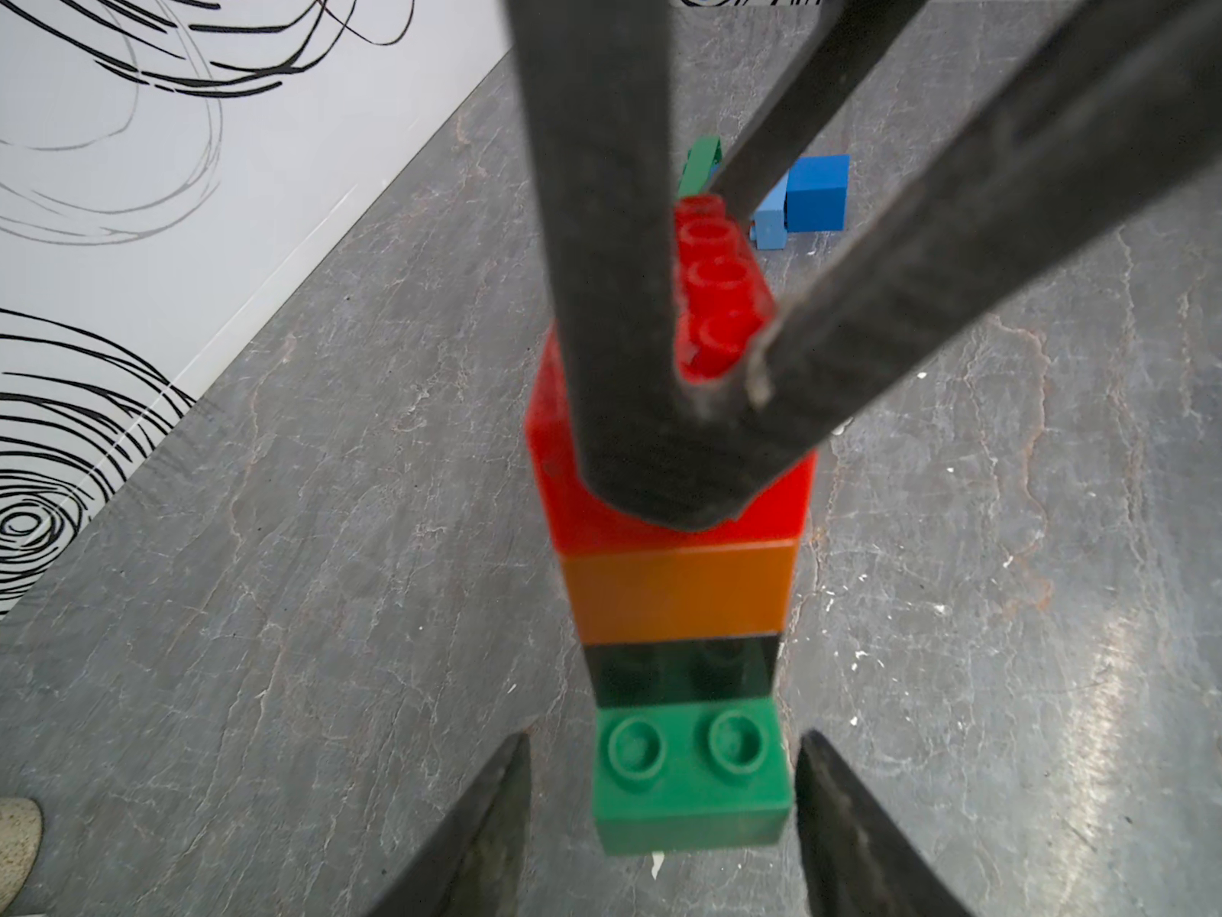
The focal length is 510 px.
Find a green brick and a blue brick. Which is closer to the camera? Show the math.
Green brick: at (693, 785), depth ≈ 8.5 cm
Blue brick: at (820, 218), depth ≈ 35.5 cm
Comparison: 8.5 < 35.5
Closer: green brick
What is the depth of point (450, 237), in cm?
47.3
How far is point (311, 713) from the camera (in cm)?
29.7
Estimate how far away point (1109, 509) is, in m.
0.243
